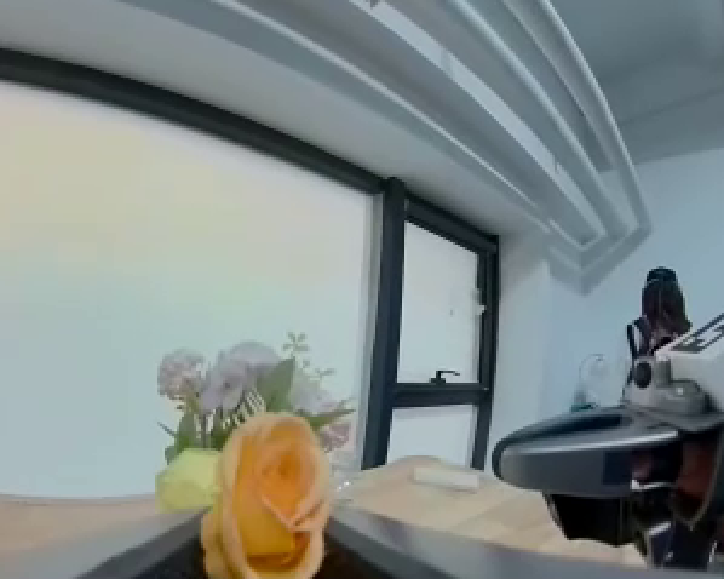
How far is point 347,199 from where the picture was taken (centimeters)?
142.2
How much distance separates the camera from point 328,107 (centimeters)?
104.4
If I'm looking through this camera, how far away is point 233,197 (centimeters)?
107.4
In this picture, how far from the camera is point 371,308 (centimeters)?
145.0
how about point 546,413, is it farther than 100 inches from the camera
no
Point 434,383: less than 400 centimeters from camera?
yes
